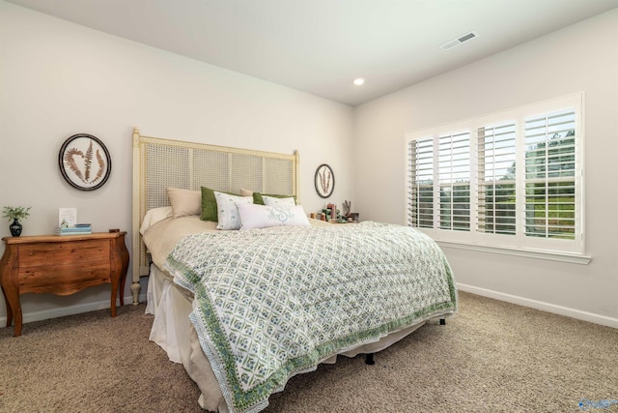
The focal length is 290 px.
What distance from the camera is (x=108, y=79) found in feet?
9.32

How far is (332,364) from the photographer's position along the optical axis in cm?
179

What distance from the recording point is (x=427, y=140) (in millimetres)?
3842

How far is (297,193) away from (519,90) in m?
2.85

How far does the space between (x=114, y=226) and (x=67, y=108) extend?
1.17 meters

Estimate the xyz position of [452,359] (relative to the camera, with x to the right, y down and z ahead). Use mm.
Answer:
(947, 1008, 1884)

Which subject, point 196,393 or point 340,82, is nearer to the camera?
point 196,393

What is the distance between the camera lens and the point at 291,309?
4.55 feet

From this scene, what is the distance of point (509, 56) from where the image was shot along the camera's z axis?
308 centimetres

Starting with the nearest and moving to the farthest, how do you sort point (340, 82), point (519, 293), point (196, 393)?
point (196, 393) → point (519, 293) → point (340, 82)

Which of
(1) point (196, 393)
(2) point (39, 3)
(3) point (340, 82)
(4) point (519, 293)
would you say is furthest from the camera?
(3) point (340, 82)

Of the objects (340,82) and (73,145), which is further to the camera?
(340,82)

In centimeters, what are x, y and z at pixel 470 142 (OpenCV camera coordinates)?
(192, -76, 338)

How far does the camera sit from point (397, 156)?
4.20 meters

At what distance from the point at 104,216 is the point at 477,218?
13.2 feet

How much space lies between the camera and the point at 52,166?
102 inches

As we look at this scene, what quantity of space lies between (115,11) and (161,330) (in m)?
2.71

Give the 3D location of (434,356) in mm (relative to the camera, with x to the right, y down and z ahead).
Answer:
(841, 1006, 1917)

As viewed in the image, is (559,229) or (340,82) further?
(340,82)

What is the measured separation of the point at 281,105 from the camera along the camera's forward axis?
4059 millimetres

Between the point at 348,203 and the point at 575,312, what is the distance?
297 centimetres

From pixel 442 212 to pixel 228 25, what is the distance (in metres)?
3.21

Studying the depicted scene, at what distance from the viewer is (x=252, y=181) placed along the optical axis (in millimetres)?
3736
